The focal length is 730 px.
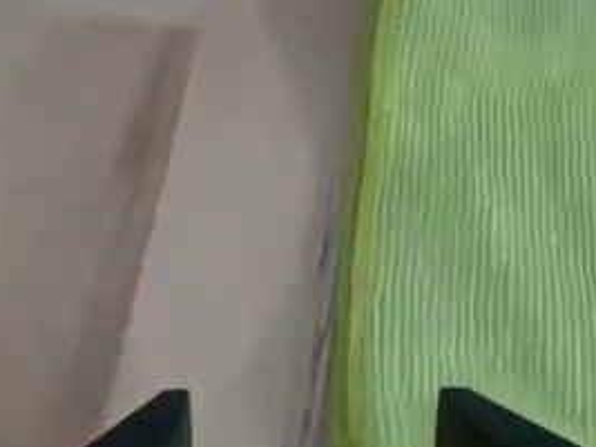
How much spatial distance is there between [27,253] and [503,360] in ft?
0.36

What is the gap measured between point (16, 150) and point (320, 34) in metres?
0.08

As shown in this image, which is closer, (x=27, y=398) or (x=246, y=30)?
(x=27, y=398)

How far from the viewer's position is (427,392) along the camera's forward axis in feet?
0.51

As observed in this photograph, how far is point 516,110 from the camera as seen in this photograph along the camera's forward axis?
0.19m

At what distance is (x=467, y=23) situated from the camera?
202 millimetres

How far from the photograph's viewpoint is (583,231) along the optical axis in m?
0.17

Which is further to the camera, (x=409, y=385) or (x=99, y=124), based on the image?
(x=99, y=124)

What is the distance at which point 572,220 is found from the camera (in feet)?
0.57

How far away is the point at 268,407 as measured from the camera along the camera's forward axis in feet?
0.49

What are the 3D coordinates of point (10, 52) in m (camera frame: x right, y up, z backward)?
(-0.076, 0.045, -0.191)

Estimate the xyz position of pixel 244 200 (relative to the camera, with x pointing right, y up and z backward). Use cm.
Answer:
(-1.3, 0.5, -17.3)

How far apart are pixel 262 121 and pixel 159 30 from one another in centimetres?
4.0

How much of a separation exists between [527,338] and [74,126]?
11.9 centimetres

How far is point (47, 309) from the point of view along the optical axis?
0.519 ft

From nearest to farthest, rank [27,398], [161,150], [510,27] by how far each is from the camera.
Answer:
[27,398] → [161,150] → [510,27]

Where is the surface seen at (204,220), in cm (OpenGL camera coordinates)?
(-2.2, 0.1, -17.1)

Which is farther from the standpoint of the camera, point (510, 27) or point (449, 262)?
point (510, 27)

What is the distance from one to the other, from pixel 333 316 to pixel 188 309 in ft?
0.11

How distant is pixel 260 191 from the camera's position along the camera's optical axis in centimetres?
17.5

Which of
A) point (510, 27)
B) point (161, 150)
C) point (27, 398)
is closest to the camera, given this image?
point (27, 398)

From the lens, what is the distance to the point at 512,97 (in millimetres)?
191

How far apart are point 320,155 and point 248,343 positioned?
51 millimetres
